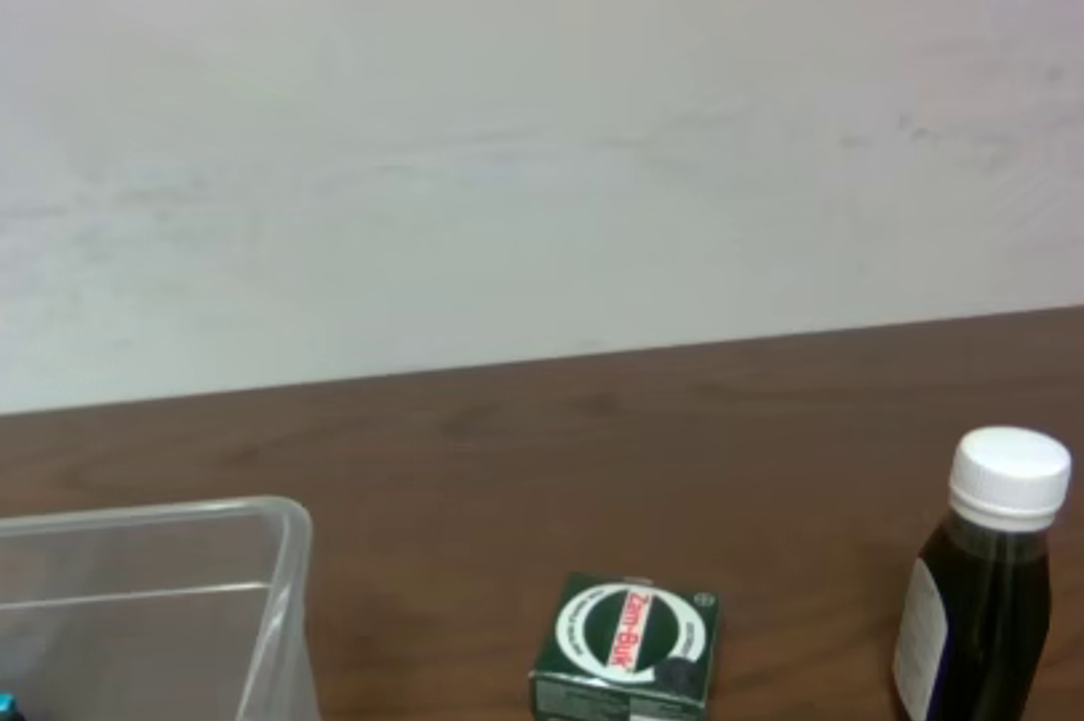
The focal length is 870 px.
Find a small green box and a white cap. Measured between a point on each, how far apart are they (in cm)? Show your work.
Small green box: at (628, 647), depth ≈ 32.1 cm
White cap: at (1010, 479), depth ≈ 24.7 cm
Gap in the image plane ≈ 11.5 cm
Depth gap = 32.1 − 24.7 = 7.4 cm
Distance = √(gap in the image plane² + depth gap²) = √(11.5² + 7.4²) = 13.7 cm
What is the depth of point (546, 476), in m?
0.474
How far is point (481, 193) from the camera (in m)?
0.552
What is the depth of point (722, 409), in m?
0.520
